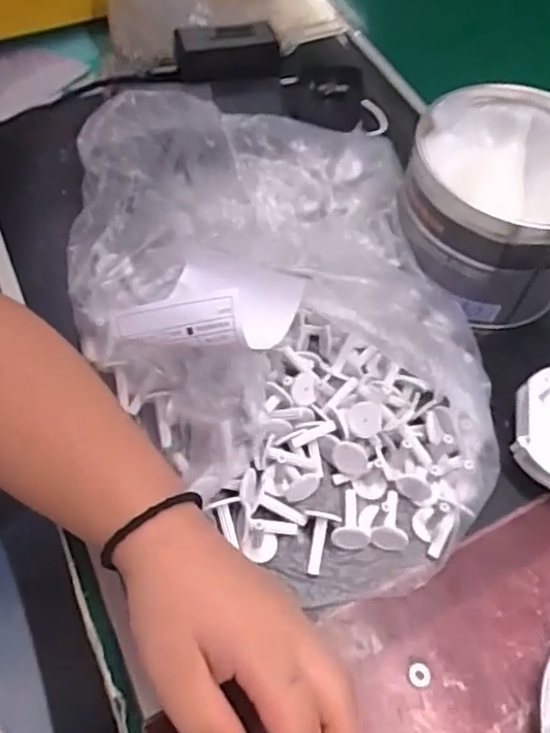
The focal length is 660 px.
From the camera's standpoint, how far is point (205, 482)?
0.365 metres

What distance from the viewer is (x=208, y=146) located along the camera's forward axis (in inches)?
17.31

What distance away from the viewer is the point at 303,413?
39.1 cm

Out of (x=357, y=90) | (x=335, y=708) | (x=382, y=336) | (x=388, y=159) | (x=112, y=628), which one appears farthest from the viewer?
(x=357, y=90)

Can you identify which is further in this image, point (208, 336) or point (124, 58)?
point (124, 58)

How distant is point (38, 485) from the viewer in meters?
0.349

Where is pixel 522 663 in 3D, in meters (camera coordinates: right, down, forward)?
(0.126, 0.151, 0.345)

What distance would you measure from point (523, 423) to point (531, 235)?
0.108 m

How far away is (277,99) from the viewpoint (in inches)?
21.04

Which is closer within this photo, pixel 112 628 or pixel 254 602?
pixel 254 602

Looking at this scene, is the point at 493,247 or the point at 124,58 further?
the point at 124,58

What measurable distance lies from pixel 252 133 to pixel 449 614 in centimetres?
32.4

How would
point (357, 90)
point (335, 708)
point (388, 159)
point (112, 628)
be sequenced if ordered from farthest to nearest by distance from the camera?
point (357, 90), point (388, 159), point (112, 628), point (335, 708)

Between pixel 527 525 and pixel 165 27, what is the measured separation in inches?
20.69

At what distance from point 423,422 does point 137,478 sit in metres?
0.169

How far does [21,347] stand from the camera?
363 millimetres

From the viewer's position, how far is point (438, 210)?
0.394 meters

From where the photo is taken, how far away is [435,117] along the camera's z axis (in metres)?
0.425

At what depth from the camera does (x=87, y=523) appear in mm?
339

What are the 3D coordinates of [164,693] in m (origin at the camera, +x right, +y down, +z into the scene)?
(-0.044, 0.129, 0.272)

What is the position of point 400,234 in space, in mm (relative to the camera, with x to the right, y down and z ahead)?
(84, -89, 438)

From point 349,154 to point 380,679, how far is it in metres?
0.333

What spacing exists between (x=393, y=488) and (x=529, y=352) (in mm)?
151
